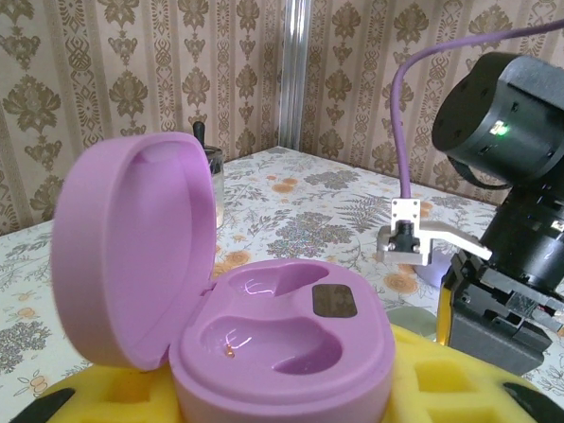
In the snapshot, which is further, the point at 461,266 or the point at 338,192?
the point at 338,192

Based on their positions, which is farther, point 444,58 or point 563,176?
point 444,58

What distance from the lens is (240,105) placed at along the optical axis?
2.635ft

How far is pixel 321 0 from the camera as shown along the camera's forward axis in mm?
801

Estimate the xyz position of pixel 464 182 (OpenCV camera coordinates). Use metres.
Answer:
(0.370, -0.060, 0.746)

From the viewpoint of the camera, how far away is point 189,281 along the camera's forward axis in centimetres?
9.3

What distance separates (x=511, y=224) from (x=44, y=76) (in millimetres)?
559

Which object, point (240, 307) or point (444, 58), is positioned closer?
point (240, 307)

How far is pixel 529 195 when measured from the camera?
249 millimetres

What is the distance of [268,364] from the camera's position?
2.61 inches

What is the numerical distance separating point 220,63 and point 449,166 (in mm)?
507

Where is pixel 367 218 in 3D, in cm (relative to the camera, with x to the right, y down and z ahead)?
(13.8, 1.1, 59.8)

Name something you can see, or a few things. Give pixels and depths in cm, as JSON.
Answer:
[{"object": "lilac case", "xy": [286, 361], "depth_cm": 6.6}]

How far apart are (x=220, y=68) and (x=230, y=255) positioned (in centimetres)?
42.1

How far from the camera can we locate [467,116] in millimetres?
227

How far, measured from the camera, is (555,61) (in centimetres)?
59.5

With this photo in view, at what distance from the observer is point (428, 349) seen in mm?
72

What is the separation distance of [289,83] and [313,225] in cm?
46.6
